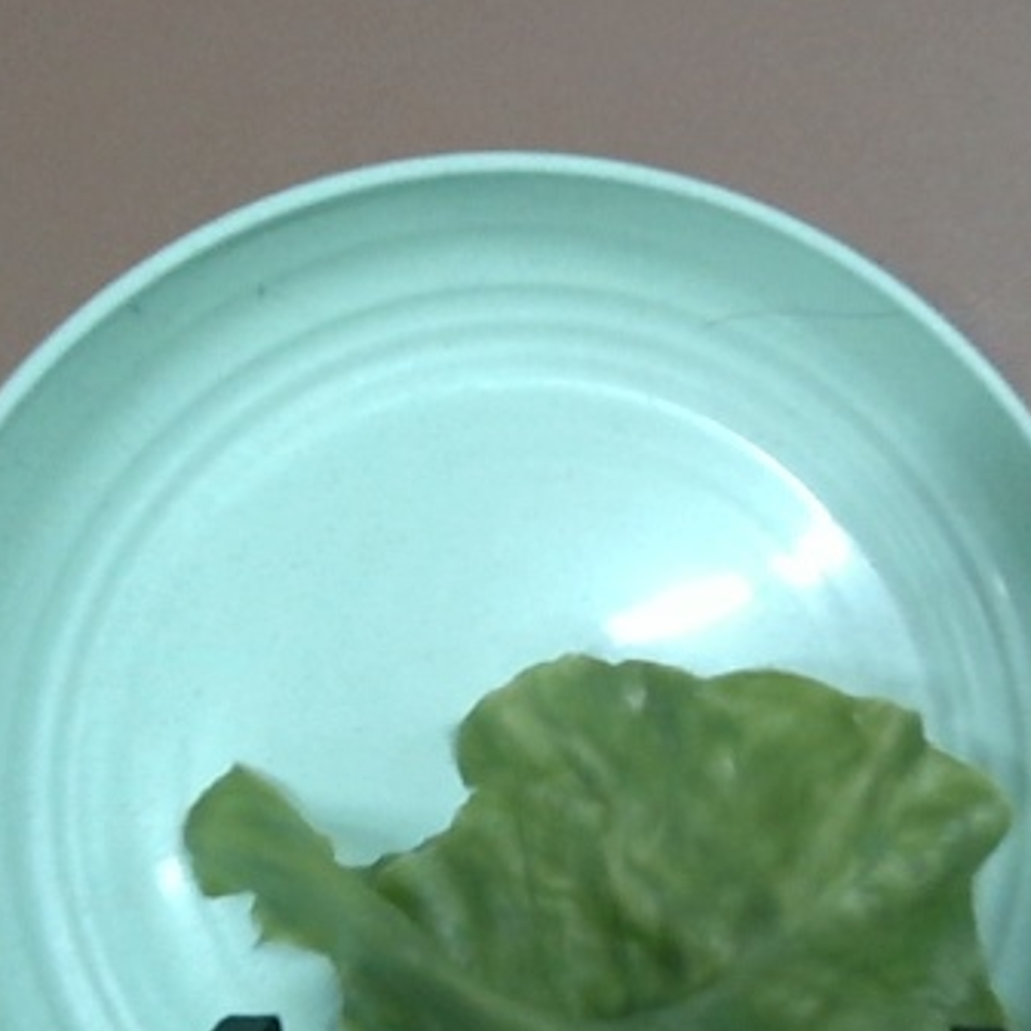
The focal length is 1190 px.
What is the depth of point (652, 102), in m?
0.233
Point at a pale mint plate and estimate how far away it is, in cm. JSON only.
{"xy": [314, 504], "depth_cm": 20.2}
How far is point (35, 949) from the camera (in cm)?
17.5
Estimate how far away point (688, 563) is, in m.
0.216
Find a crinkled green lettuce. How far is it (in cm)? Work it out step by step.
Location: (682, 937)
Endpoints: (197, 882), (1002, 1016)
Span in the image = sqrt((1002 - 197)**2 + (1016 - 882)**2) = 816 px
True span ~ 13.5 cm
Depth = focal length * true span / span in the image = 1190 * 13.5 / 816 = 19.7 cm
